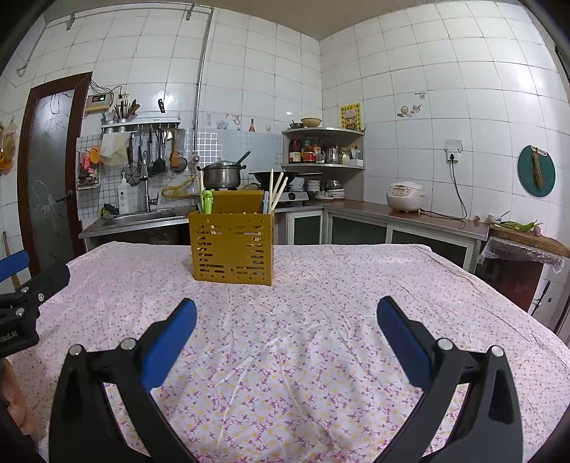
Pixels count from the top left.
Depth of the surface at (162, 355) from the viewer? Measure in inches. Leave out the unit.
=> 2.7
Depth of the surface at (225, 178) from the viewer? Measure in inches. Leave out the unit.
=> 49.9
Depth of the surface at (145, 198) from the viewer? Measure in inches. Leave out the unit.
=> 47.9
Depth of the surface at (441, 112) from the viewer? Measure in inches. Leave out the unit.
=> 44.9
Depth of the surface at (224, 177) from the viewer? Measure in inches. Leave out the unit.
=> 49.7
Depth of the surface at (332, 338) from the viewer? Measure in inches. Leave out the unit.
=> 9.7
